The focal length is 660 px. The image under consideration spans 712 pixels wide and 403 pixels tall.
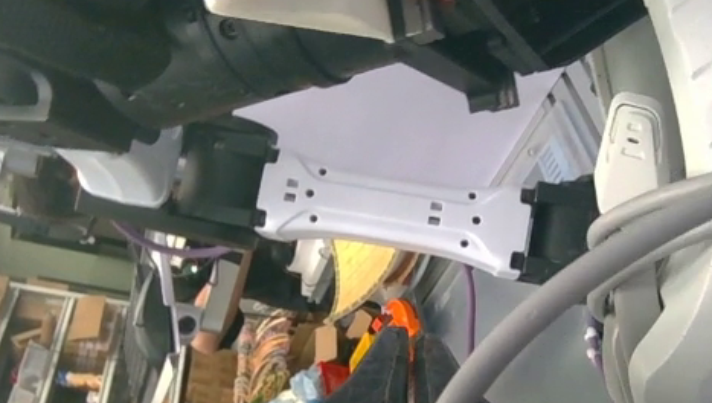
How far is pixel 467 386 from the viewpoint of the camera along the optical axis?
0.275 ft

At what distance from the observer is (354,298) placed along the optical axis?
3.305ft

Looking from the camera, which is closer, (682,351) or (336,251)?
(682,351)

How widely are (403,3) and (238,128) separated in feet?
1.141

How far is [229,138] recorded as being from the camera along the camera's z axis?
478mm

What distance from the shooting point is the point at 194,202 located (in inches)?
18.38

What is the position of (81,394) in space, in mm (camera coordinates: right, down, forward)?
(-1498, 1065, 3687)

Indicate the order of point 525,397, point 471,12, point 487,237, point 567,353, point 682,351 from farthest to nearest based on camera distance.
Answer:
point 525,397, point 567,353, point 487,237, point 471,12, point 682,351

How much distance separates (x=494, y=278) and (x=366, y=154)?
8.50 inches

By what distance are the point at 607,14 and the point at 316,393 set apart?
10.410ft

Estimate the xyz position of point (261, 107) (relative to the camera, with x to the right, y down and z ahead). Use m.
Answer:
(-0.102, -0.103, 0.762)

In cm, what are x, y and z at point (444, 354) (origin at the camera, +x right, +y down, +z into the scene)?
(1.7, 2.9, 12.2)

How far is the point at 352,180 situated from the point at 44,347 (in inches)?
149.63

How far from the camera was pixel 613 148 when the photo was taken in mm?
137

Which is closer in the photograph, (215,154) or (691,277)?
(691,277)

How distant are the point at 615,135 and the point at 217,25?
0.114 meters

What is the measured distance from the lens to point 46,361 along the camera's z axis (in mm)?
3717

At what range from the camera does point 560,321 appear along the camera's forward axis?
64.3 centimetres

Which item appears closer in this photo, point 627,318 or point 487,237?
point 627,318

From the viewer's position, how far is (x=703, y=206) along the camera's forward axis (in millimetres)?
101

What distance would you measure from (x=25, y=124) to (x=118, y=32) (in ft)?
0.239

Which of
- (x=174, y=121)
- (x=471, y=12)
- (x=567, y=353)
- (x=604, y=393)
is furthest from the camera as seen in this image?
(x=567, y=353)

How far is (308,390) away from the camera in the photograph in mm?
3220
